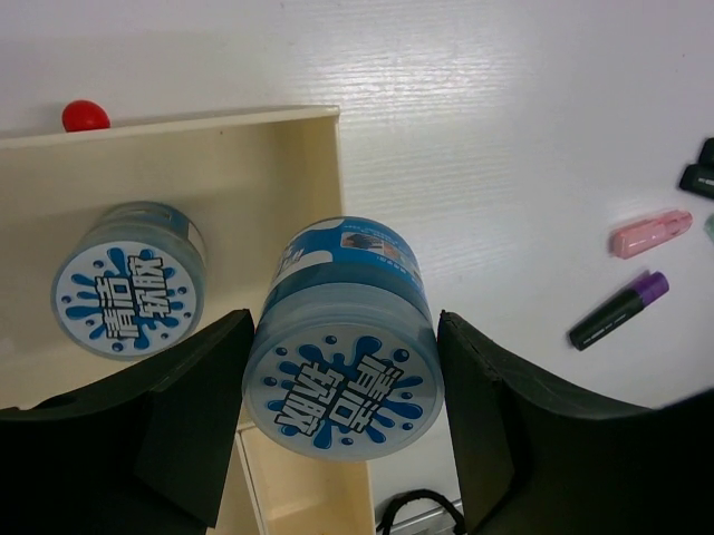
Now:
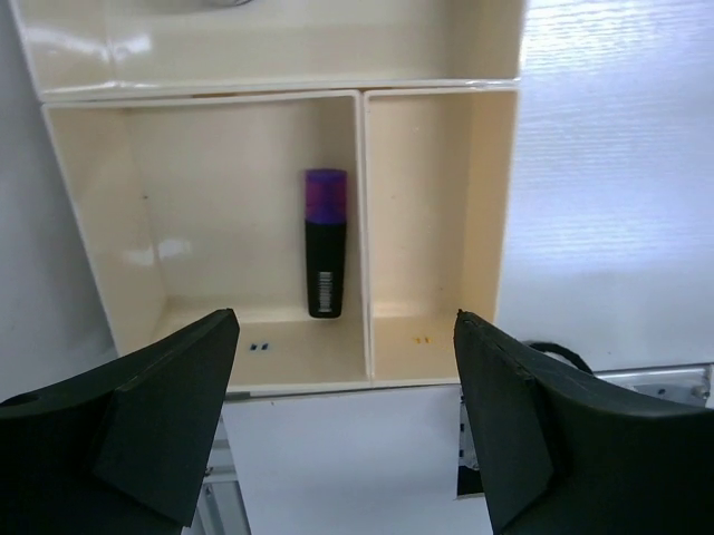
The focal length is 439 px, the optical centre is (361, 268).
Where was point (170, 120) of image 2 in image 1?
hidden
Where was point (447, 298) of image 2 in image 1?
[335, 487]
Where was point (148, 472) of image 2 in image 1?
on the gripper
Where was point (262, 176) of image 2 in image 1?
hidden
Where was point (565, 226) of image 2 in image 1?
hidden
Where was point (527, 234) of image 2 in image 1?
hidden
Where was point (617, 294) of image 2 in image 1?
hidden
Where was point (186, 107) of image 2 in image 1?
hidden
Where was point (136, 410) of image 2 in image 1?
on the gripper
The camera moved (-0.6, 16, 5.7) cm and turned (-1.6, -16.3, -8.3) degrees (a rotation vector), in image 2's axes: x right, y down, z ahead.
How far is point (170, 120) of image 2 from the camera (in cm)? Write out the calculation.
In image 1: hidden, so can't triangulate
Depth by eye ≈ 27.0 cm
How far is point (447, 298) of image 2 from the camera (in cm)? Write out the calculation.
In image 1: (335, 487)
Lens distortion: small
Without the rotation = (335, 487) rotated by (1.6, 16.3, 8.3) degrees = (430, 478)
Parallax in y = 478 - 298 = 180 px
Pixels from centre = 478 - 268 = 210 px
Depth = (focal length * move down - pixels from centre * move ahead) / parallax = (439 * 16 - 210 * 5.7) / 180 = (7024 - 1197) / 180 = 5827 / 180 = 32.4 cm
